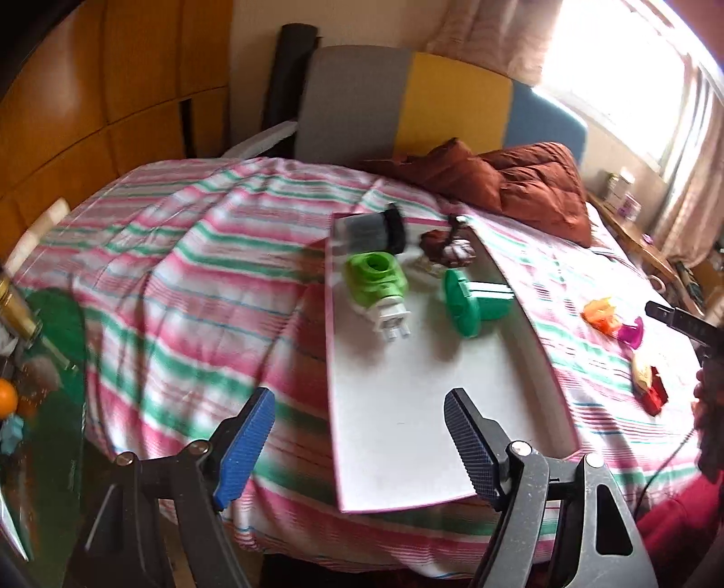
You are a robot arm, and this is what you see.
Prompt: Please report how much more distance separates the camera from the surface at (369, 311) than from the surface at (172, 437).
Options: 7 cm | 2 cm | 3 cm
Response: 7 cm

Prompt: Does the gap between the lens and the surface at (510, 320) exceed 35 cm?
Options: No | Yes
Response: No

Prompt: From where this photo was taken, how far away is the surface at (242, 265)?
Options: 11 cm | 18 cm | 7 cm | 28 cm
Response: 28 cm

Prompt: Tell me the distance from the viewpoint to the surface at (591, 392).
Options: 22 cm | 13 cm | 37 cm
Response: 22 cm

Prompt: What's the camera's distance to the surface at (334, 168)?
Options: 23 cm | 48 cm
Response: 48 cm

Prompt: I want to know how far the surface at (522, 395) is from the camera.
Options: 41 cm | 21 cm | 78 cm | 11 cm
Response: 21 cm

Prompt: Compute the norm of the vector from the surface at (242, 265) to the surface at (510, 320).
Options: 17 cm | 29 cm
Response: 29 cm

